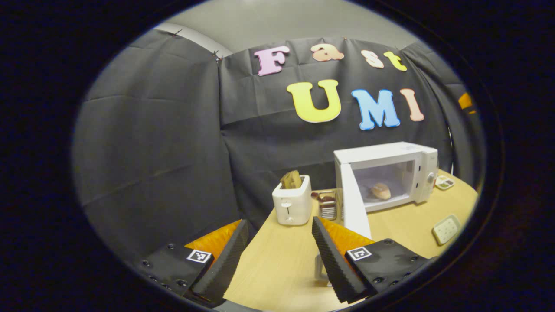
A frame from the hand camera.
Does the bread roll at pixel x=381, y=190 sit beyond the 0.2 meters mark from the camera?
Yes

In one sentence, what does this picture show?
A fisheye view from a gripper shows a wooden table with a white toaster and an open white microwave in front of a dark cloth decorated with colorful letters.

Tell me which of the white toaster at pixel x=292, y=201 and the point at x=229, y=74 sits nearer to the lens.
The white toaster at pixel x=292, y=201

Give me the direct distance from the bread roll at pixel x=381, y=190 to the white toaster at pixel x=292, y=201. (in meters)
0.434 meters

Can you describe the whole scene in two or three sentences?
A gripper with two dark fingers and orange parts reaches toward a light wooden table holding a white toaster with bread in it and a white microwave with its door open. A brownish, bread-like item sits inside the microwave, and a few small items lie around the table. Behind the table hangs a dark cloth with colorful letters spelling "Fast UMI".

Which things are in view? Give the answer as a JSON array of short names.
["white toaster", "bread slices", "white microwave", "brownish bread-like item", "wooden table", "dark cloth backdrop", "colorful letters", "gripper fingers", "square black-and-white markers"]

How far would I have to move to get from the point at pixel x=328, y=206 to the point at x=288, y=205 in a straight line? (in meters)
0.168 meters

